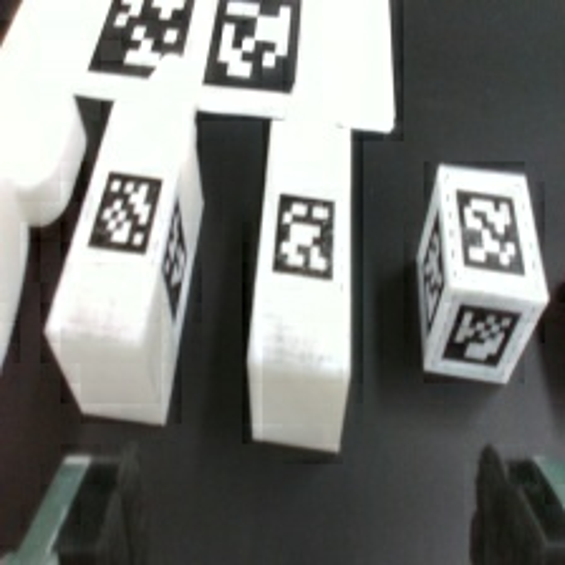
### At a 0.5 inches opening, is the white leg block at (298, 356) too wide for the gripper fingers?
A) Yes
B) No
A

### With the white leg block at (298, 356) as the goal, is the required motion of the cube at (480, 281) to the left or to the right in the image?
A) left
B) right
A

